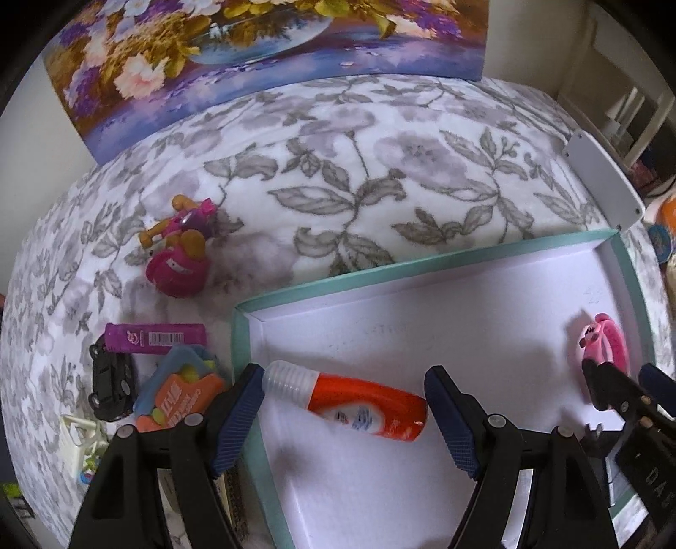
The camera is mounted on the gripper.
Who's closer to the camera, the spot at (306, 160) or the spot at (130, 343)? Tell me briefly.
the spot at (130, 343)
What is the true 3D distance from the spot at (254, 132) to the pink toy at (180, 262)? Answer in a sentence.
It comes to 152 millimeters.
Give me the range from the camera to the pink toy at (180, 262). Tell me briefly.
Roughly 125 millimeters.
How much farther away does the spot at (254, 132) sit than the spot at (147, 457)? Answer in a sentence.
My estimate is 142 millimeters.
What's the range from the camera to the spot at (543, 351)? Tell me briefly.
Estimated at 123 millimeters.
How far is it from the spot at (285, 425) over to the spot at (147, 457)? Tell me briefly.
Estimated: 78 millimeters.
